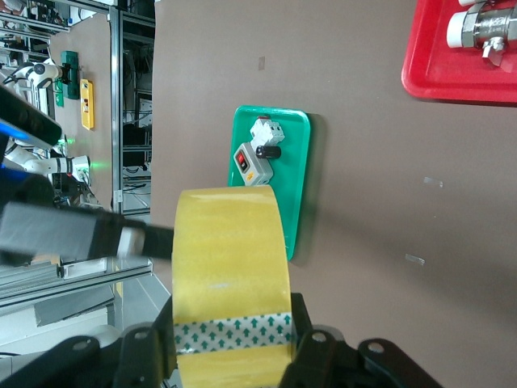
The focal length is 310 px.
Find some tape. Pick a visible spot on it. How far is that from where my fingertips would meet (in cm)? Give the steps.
Where the fingertips would meet: pixel (239, 309), depth ≈ 16.4 cm
Tape: pixel (232, 317), depth ≈ 12.1 cm
Ahead = object depth − fingertip depth = 12.1 − 16.4 = -4.3 cm
Right of the fingertips ≈ 0.0 cm
Down from the fingertips ≈ -1.2 cm
Straight-line distance = √(ahead² + right² + down²) = √((-4.3)² + 0.0² + (-1.2)²) = 4.5 cm
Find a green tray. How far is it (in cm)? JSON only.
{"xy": [286, 182], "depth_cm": 70.5}
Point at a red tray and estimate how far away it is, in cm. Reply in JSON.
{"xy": [439, 72], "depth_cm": 43.8}
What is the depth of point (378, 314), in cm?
55.8
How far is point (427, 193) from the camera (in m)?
0.47
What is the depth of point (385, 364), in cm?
9.8
